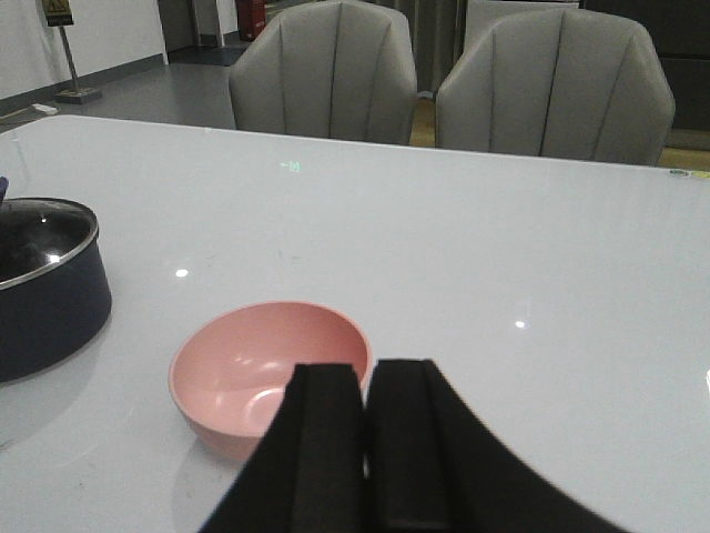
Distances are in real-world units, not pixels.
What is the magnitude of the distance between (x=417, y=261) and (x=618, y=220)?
26.5 centimetres

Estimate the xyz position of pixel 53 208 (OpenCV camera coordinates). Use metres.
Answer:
(-0.281, -0.043, 0.520)

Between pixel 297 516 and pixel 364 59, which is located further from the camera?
pixel 364 59

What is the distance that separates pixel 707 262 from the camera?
1.892ft

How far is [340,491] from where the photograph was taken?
0.08 meters

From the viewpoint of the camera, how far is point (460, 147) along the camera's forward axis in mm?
1224

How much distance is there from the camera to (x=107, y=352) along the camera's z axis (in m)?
0.46

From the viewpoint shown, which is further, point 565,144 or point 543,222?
point 565,144

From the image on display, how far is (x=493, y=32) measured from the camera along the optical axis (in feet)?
3.95

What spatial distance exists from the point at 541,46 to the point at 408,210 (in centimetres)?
72.0

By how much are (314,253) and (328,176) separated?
0.752 feet

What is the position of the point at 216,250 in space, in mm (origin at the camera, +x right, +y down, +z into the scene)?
(-152, -4, 616)

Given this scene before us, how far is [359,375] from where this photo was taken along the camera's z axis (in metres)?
0.36

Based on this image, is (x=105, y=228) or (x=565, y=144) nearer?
(x=105, y=228)

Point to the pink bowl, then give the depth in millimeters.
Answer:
[269, 379], 411 millimeters

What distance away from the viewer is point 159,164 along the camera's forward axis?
850mm

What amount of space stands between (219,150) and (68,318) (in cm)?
52.3

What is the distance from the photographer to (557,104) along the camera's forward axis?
121.0cm
